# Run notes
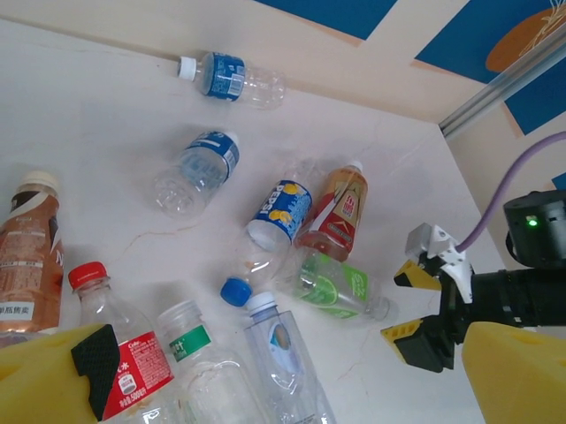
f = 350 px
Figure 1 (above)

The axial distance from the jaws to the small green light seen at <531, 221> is 0.20 m.
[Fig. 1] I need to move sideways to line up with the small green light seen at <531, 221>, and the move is 0.21 m right.
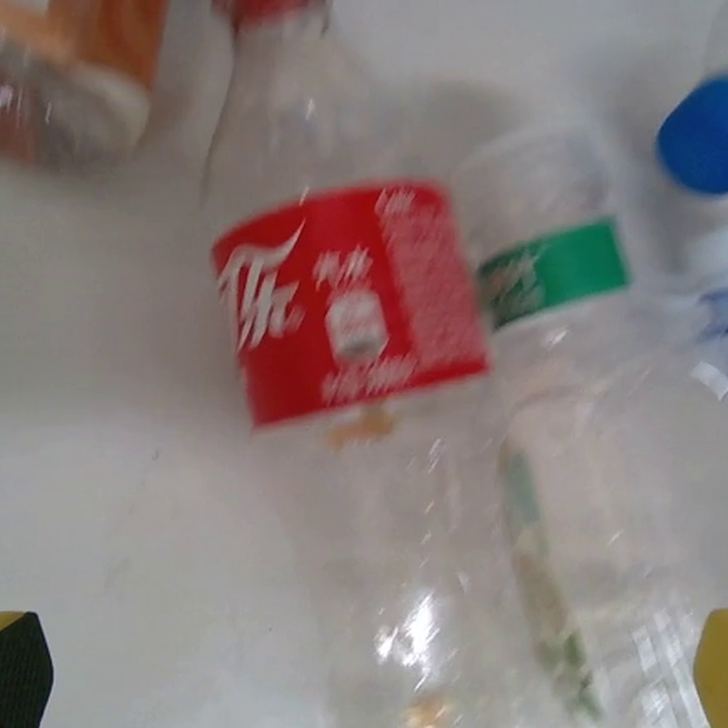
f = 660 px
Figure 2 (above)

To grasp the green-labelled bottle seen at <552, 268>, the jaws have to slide right.
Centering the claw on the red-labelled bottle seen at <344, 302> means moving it 0.01 m left and 0.03 m up.
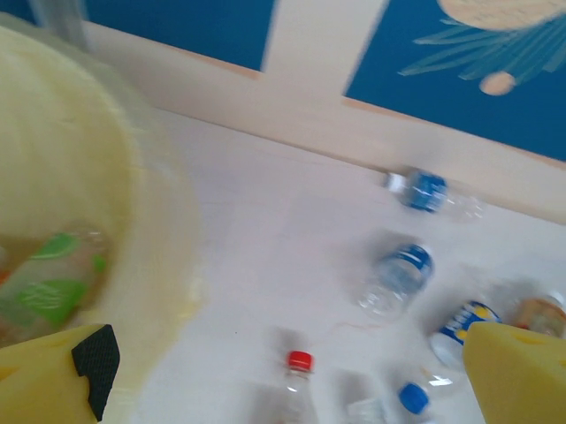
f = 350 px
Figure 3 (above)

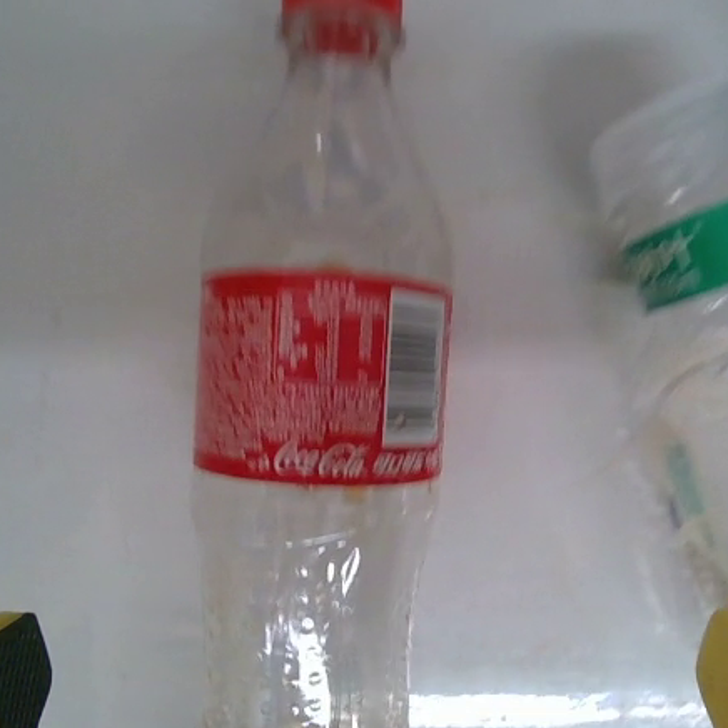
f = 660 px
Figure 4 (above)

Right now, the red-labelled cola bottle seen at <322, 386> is 0.06 m from the gripper tips.
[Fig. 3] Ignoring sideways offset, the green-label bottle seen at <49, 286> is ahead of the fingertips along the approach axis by 0.17 m.
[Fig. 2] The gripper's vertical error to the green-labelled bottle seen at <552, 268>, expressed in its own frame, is 0.03 m up.
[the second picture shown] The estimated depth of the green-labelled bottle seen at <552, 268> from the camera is 0.16 m.
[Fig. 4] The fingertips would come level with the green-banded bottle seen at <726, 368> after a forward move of 0.11 m.
